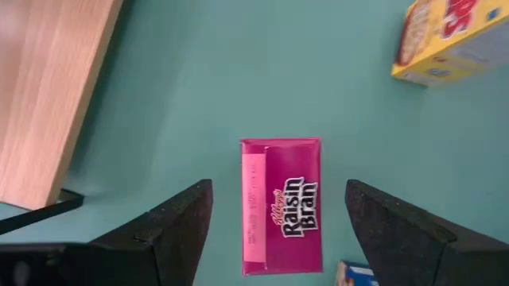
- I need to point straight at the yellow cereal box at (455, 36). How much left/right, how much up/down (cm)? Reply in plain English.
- 12.9 centimeters to the right and 6.6 centimeters up.
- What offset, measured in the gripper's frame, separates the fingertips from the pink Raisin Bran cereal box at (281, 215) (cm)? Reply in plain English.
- 0.2 centimeters to the right, 2.1 centimeters down and 1.2 centimeters forward to reach the pink Raisin Bran cereal box at (281, 215).
